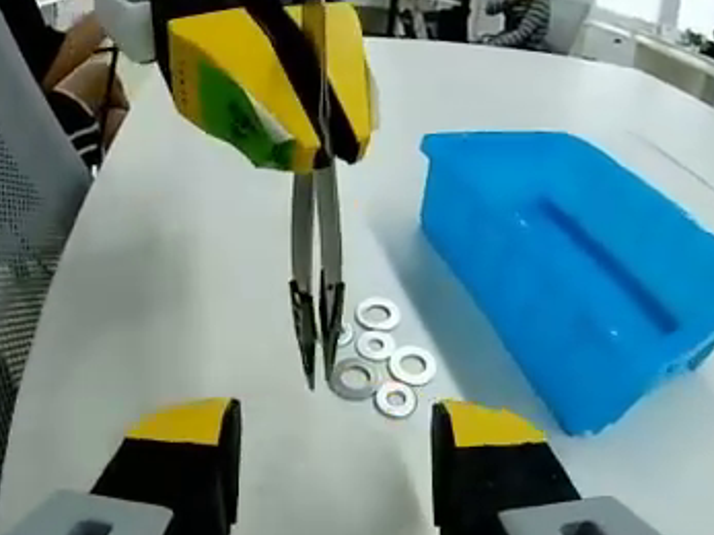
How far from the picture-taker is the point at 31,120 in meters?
0.217

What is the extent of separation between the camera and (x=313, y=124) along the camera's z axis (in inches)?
3.62

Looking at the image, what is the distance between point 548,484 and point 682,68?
3.625 meters

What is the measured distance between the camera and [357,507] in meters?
0.123

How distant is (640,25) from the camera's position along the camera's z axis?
12.903ft

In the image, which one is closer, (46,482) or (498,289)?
(46,482)

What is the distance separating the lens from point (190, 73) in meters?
0.088

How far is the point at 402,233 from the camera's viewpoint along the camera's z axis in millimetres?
242

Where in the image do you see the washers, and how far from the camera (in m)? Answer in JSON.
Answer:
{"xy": [379, 350], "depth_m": 0.176}

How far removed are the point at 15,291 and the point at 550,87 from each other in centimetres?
68.1

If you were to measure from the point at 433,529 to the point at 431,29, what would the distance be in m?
2.560

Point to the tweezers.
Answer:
(313,245)

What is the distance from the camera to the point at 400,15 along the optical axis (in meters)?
2.124

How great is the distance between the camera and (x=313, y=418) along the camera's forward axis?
0.148 m

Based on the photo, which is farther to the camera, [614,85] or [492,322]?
[614,85]

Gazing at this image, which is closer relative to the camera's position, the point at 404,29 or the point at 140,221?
the point at 140,221

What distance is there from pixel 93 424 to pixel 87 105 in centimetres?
92.3

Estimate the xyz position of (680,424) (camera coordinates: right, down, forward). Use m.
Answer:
(0.141, 0.075, 0.144)

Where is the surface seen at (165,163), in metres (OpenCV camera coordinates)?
(-0.137, -0.072, 0.284)
